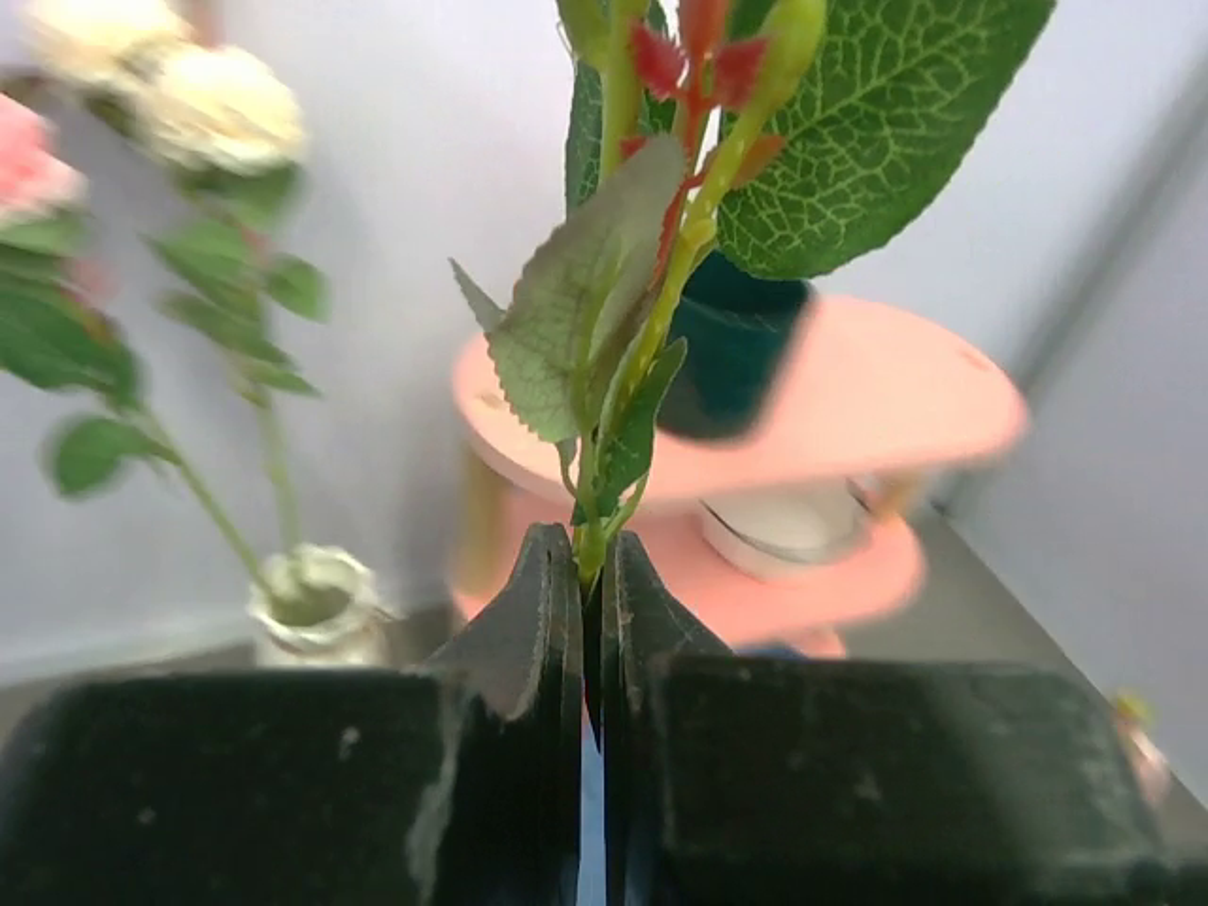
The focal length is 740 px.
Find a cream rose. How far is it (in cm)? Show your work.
Pixel: (216, 108)
Endpoints: (218, 167), (224, 48)
Size in the image = √((224 − 218)² + (167 − 48)²) = 119 px
Physical size ≈ 5.9 cm
Depth = focal length × physical size / size in the image = 740 × 5.9 / 119 = 36.7 cm
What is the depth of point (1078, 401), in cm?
81.7
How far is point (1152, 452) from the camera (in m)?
0.75
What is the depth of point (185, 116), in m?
0.35
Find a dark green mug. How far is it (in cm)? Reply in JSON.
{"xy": [737, 353], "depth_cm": 38.0}
